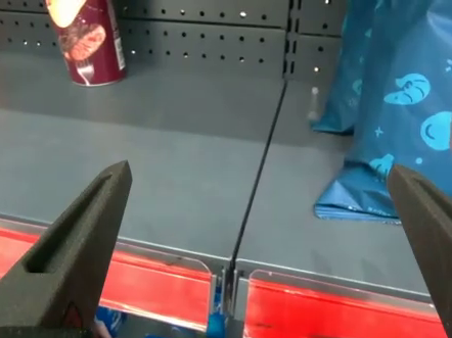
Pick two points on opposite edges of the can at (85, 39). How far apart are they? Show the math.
True span ≈ 6.5 cm
Endpoints: (60, 46), (118, 32)
Span in pixels = √((118 - 60)² + (46 - 32)²) = 60 px
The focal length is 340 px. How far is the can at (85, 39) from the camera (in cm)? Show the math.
Distance = focal length × true span / span in pixels = 340 × 6.5 / 60 = 36.8 cm
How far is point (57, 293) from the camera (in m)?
0.071
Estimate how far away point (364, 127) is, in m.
0.219
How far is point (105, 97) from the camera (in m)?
0.371
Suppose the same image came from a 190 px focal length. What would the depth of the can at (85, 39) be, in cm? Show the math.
Distance = focal length × true span / span in pixels = 190 × 6.5 / 60 = 20.6 cm
